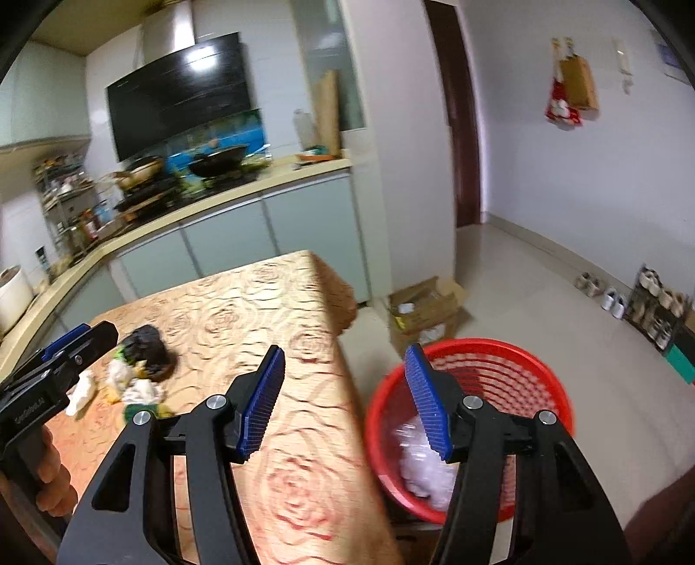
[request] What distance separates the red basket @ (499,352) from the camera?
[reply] I'd estimate 26 cm.
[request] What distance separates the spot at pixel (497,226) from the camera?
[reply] I'd estimate 203 cm.
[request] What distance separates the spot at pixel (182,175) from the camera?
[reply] I'd estimate 127 cm.
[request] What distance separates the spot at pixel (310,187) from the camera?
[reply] I'd estimate 104 cm.
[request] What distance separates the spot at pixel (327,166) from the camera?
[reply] I'd estimate 102 cm.
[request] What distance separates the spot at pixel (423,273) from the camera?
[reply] I'd estimate 110 cm.
